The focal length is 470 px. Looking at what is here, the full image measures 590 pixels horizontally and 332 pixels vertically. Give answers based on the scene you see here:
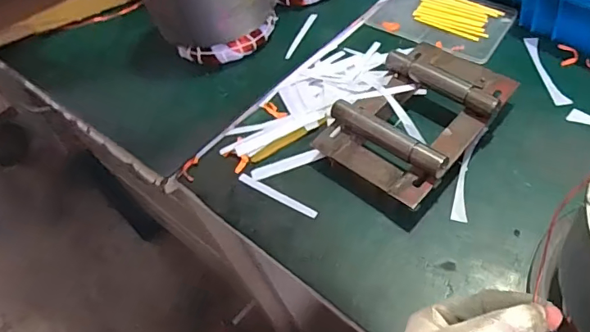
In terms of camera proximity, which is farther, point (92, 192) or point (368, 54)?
point (92, 192)

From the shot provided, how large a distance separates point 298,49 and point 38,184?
1.32m

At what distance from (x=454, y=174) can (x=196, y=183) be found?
0.28 meters

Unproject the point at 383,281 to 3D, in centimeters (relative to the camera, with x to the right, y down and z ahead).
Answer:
(8.1, 10.2, 42.3)

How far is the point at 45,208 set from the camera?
1.67 m

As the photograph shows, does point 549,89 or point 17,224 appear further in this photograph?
point 17,224

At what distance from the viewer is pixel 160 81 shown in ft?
2.13

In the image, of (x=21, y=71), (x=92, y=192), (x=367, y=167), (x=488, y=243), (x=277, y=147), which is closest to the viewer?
(x=488, y=243)

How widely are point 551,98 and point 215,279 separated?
1011 millimetres

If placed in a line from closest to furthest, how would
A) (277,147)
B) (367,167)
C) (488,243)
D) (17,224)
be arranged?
(488,243) → (367,167) → (277,147) → (17,224)

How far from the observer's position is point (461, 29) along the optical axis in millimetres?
579

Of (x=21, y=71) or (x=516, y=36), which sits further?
(x=21, y=71)

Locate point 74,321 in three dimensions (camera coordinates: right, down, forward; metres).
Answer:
(-0.568, 0.408, 1.457)

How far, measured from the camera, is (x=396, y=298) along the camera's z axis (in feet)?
1.35

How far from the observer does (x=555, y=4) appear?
49.9 centimetres

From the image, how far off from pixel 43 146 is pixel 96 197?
28.8cm

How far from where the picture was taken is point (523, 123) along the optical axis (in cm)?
47.8

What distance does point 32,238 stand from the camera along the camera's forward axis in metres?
1.67

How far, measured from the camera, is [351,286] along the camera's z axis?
1.411 feet

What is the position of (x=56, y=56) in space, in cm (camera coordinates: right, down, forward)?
(-32.7, -15.9, 73.0)

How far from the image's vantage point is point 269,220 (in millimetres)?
488

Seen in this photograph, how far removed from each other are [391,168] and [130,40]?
44.2 centimetres

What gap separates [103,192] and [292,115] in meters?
1.15
